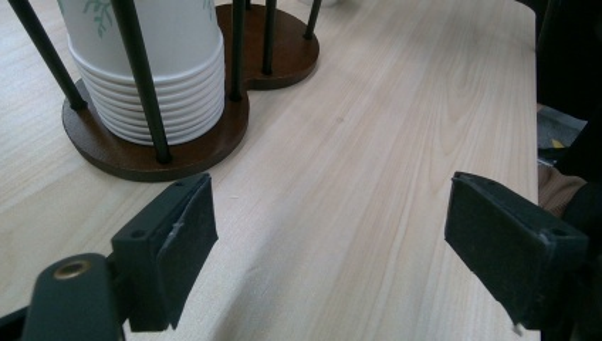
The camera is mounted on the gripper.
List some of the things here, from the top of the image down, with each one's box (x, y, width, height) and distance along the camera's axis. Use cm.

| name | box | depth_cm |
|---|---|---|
| stacked white paper cups | [60, 0, 164, 145] | 13.4 |
| brown wooden cup holder | [10, 0, 311, 182] | 24.7 |

